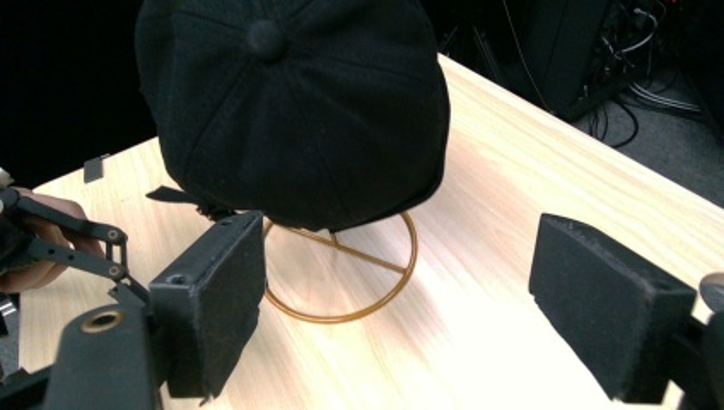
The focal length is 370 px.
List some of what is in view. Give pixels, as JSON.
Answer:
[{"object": "gold wire stand", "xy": [342, 274]}]

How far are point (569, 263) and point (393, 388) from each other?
0.229 metres

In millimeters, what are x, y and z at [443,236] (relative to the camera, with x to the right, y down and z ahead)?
(79, 31, 358)

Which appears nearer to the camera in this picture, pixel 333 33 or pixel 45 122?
pixel 333 33

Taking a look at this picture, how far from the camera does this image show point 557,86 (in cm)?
134.1

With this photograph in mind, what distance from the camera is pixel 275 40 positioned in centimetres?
15.4

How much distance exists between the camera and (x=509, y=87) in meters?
1.513

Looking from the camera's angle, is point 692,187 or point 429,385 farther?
point 692,187

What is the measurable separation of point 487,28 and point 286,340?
1.504m

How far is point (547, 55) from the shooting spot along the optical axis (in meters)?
1.318

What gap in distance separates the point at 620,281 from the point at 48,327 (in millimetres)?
449

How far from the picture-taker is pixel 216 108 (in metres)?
0.167

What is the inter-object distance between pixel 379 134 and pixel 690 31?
6.196ft

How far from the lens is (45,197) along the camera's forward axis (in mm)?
246

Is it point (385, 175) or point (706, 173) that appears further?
point (706, 173)

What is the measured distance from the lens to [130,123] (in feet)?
3.231

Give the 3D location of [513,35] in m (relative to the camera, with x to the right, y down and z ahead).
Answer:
(0.569, -0.636, 1.384)

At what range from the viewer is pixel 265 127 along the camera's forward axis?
169mm
